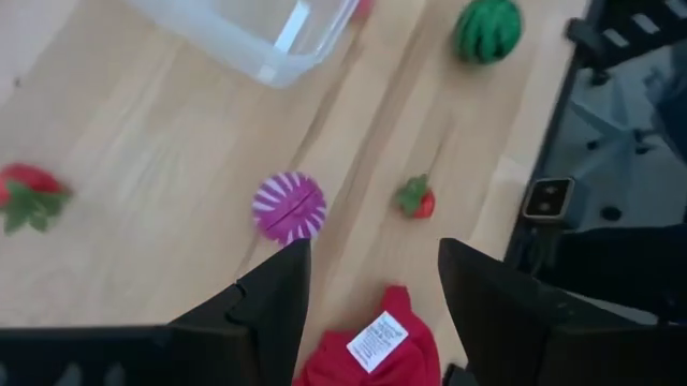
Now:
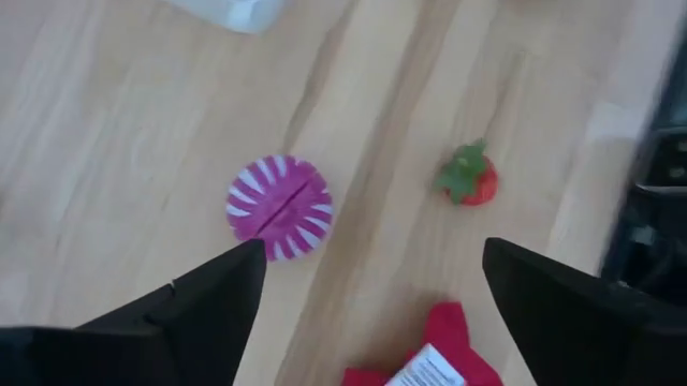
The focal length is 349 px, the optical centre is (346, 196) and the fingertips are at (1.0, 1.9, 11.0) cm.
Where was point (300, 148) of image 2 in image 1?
[303, 168]
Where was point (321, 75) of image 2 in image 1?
[321, 121]
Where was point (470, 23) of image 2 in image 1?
[423, 94]
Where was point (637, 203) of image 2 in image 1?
[524, 225]
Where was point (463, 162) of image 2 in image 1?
[413, 188]
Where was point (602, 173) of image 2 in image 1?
[503, 203]
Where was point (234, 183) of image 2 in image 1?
[262, 188]
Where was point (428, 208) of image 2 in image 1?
[388, 218]
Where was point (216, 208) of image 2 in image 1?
[243, 205]
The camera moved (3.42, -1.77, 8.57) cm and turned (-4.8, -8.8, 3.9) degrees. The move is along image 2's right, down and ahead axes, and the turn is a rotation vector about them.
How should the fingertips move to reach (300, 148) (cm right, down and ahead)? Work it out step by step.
In image 1: (303, 168)
Lens distortion: small
Without the rotation = (303, 168) rotated by (4.8, 8.8, -3.9) degrees = (354, 140)
Shift in x = 354 − 300 = 54 px
Pixels from centre = 354 − 346 = 8 px
Depth = (focal length × move right − pixels from centre × move ahead) / shift = (349 × 3.42 − 8 × 8.57) / 54 = (1193.58 − 68.56) / 54 = 1125.02 / 54 = 20.8 cm
Right of the camera = (x − centre x) × depth / focal length = (300 − 346) × 20.8 / 349 = -2.7 cm
Down from the camera = (y − centre y) × depth / focal length = (148 − 196) × 20.8 / 349 = -2.9 cm
Offset = (right, down, depth) − fingertips = (-2.7, -2.9, 20.8) − (1.0, 1.9, 11.0) = (-3.7, -4.8, 9.8) cm
Between the fingers? no
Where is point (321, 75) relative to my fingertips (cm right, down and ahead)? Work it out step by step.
In image 1: (321, 121)
Lens distortion: small
Without the rotation = (321, 121) rotated by (4.8, 8.8, -3.9) degrees = (369, 90)
Shift in x = 369 − 321 = 48 px
Pixels from centre = 369 − 346 = 23 px
Depth = (focal length × move right − pixels from centre × move ahead) / shift = (349 × 3.42 − 23 × 8.57) / 48 = (1193.58 − 197.11) / 48 = 996.47 / 48 = 20.8 cm
Right of the camera = (x − centre x) × depth / focal length = (321 − 346) × 20.8 / 349 = -1.5 cm
Down from the camera = (y − centre y) × depth / focal length = (75 − 196) × 20.8 / 349 = -7.2 cm
Offset = (right, down, depth) − fingertips = (-1.5, -7.2, 20.8) − (1.0, 1.9, 11.0) = (-2.5, -9.1, 9.8) cm
Between the fingers? no
